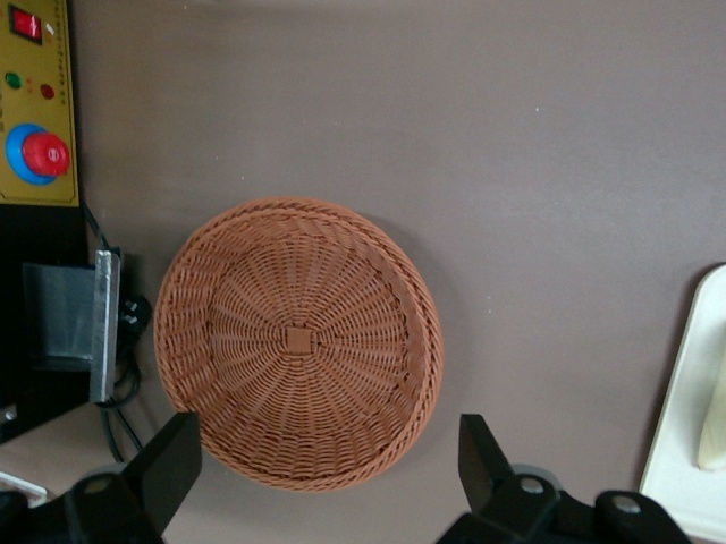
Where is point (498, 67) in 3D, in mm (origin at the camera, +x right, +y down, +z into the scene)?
(125, -199, 413)

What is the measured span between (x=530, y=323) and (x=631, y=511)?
0.361 meters

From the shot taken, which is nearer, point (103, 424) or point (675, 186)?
point (675, 186)

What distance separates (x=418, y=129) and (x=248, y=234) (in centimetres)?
19.8

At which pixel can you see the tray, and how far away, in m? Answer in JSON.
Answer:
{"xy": [691, 398], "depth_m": 0.414}

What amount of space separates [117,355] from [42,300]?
0.311 feet

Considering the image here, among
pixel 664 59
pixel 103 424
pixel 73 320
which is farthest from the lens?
pixel 103 424

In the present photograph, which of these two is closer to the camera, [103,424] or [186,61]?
[186,61]

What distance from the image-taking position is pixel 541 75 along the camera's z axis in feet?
1.335

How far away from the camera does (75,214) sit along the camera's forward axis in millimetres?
493

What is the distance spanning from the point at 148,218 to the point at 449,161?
1.114 feet

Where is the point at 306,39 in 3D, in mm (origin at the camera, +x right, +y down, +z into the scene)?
(-60, -241, 442)

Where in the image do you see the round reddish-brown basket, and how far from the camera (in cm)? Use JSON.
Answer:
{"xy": [297, 340], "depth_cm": 47.0}

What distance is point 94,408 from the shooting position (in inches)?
21.35

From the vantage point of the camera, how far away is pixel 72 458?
0.558 meters

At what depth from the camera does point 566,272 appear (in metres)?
0.424

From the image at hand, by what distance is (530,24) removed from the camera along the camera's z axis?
404mm

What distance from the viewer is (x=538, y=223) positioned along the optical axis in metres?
0.423

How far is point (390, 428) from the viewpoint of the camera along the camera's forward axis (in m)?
0.435
